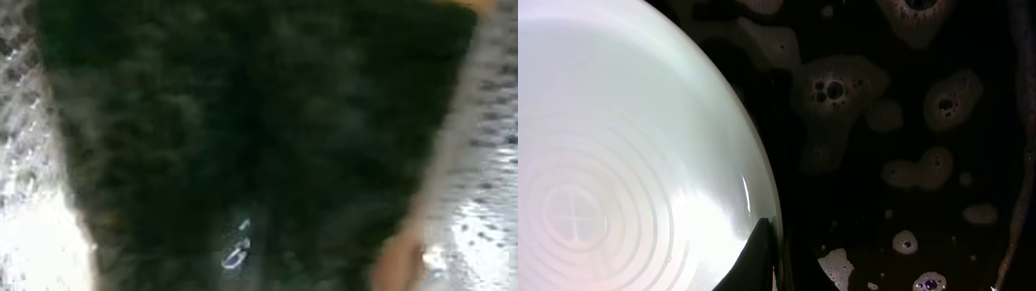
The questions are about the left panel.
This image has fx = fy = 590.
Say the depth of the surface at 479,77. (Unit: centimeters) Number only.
8.6

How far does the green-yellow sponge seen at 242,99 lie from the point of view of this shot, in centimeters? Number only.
8.7

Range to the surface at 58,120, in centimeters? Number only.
9.4

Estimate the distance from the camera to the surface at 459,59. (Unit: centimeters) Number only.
8.4

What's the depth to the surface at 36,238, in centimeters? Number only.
10.4

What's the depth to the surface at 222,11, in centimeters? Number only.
8.2

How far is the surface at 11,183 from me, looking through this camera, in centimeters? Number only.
10.0

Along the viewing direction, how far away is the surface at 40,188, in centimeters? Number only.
10.0

